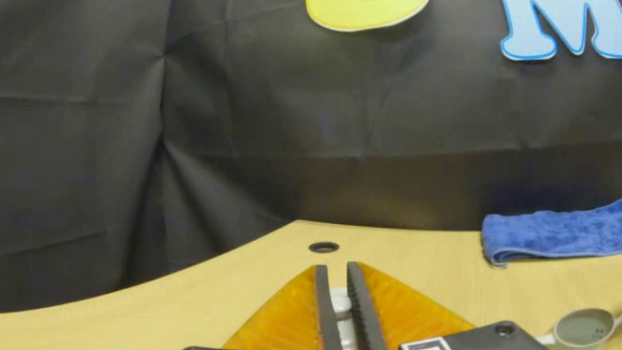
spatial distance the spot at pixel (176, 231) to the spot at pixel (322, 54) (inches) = 29
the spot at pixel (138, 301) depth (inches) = 13
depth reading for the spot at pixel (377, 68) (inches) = 24
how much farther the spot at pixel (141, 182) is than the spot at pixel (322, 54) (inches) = 5
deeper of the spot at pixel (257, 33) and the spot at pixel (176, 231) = spot at pixel (176, 231)
